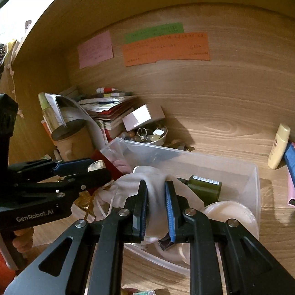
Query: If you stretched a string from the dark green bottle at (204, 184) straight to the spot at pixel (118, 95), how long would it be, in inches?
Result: Somewhere around 10.5in.
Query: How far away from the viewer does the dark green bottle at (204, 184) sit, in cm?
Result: Estimated at 18.7cm.
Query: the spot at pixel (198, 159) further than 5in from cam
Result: Yes
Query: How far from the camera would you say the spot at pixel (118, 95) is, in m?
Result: The spot at pixel (118, 95) sits about 0.313m away.
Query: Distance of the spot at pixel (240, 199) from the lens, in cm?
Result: It's 18.6cm away.
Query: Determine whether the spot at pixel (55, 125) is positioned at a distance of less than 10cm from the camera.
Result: No
